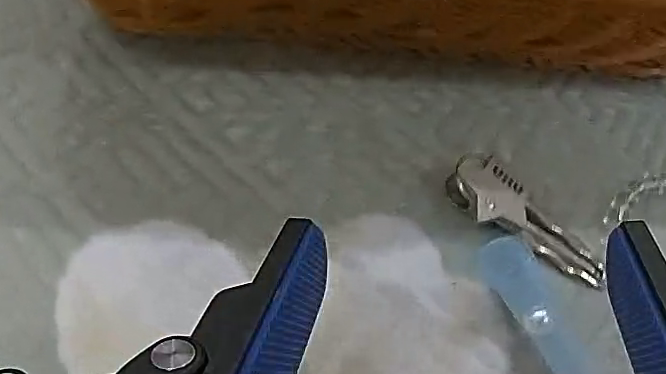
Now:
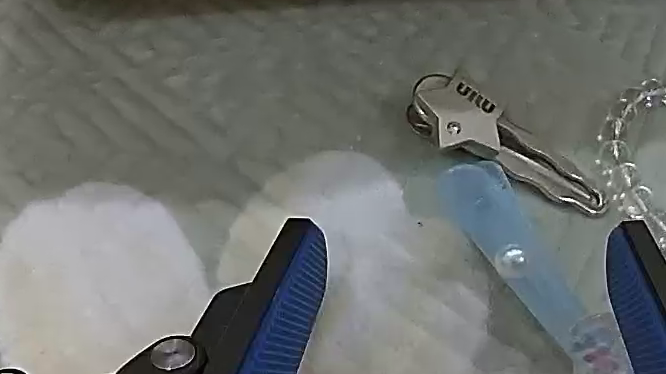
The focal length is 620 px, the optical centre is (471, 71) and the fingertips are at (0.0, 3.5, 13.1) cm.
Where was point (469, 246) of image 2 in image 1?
[498, 307]
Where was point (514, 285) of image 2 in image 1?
[537, 341]
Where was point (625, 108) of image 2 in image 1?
[628, 197]
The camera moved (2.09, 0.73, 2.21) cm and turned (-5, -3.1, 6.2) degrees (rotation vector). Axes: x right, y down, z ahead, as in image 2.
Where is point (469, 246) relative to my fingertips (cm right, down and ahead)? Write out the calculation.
Same point in image 1: (498, 307)
Lens distortion: small
Without the rotation = (498, 307) rotated by (5, 3.1, -6.2) degrees = (552, 242)
Shift in x = 552 - 469 = 83 px
Pixels from centre = 552 - 471 = 81 px
Depth = (focal length * move right - pixels from centre * move ahead) / shift = (620 * 2.09 - 81 * 2.21) / 83 = (1295.8 - 179.01) / 83 = 1116.79 / 83 = 13.5 cm
Right of the camera = (x - centre x) * depth / focal length = (469 - 471) * 13.5 / 620 = 0.0 cm
Down from the camera = (y - centre y) * depth / focal length = (246 - 71) * 13.5 / 620 = 3.8 cm
From the fingertips = (right, down, depth) - fingertips = (0.0, 3.8, 13.5) - (0.0, 3.5, 13.1) = (0.0, 0.3, 0.4) cm
Between the fingers? yes
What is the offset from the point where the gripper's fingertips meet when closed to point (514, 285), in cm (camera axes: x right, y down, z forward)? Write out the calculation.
Same point in image 1: (537, 341)
Lens distortion: large, but it mostly cancels out here
Without the rotation = (537, 341) rotated by (5, 3.1, -6.2) degrees = (594, 271)
Shift in x = 594 - 514 = 80 px
Pixels from centre = 594 - 471 = 123 px
Depth = (focal length * move right - pixels from centre * move ahead) / shift = (620 * 2.09 - 123 * 2.21) / 80 = (1295.8 - 271.83) / 80 = 1023.97 / 80 = 12.8 cm
Right of the camera: about 0.9 cm
Down from the camera: about 4.7 cm
From the fingertips = (right, down, depth) - fingertips = (0.9, 4.7, 12.8) - (0.0, 3.5, 13.1) = (0.9, 1.2, -0.3) cm
Between the fingers? maybe
